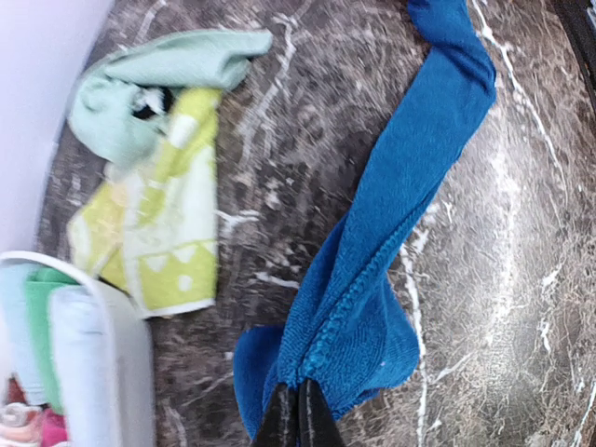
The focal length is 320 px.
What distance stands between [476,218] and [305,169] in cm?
15.2

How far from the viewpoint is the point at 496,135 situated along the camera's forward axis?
0.236 m

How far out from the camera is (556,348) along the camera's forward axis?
7.45 inches

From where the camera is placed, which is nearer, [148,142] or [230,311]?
[230,311]

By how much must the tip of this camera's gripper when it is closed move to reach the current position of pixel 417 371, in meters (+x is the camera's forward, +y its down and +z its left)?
(0.129, 0.062, -0.098)

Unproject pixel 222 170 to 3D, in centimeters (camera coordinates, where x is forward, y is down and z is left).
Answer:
(29.9, -5.1, 6.5)

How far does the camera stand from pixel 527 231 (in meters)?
0.216

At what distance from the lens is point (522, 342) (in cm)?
20.0

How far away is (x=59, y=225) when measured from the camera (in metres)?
0.355

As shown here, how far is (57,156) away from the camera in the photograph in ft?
1.266

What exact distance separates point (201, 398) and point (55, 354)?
5.64 inches

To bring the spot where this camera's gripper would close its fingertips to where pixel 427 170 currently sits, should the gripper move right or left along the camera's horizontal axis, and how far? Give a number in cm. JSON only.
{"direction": "right", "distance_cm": 10.0}

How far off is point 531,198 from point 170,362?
0.363 meters

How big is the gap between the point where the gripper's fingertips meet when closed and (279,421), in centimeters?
2.6

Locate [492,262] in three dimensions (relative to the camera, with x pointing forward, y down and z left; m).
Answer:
(0.221, 0.030, -0.163)

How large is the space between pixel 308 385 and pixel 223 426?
23.0 cm

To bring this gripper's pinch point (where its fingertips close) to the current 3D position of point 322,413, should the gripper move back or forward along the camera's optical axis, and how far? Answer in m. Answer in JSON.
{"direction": "back", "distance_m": 0.023}

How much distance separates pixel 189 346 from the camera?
275mm

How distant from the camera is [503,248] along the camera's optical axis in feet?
0.721

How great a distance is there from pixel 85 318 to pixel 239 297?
0.136 metres

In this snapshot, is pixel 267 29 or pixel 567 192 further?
pixel 267 29

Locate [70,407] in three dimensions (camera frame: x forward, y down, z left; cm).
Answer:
(20.8, 16.5, 19.9)

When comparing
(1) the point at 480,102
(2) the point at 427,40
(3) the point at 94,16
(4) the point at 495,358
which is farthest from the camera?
(3) the point at 94,16

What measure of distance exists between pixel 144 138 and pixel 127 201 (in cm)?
6.5

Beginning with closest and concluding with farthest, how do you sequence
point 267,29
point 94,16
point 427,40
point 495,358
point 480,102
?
point 495,358
point 480,102
point 427,40
point 267,29
point 94,16

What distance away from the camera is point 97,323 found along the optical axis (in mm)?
219
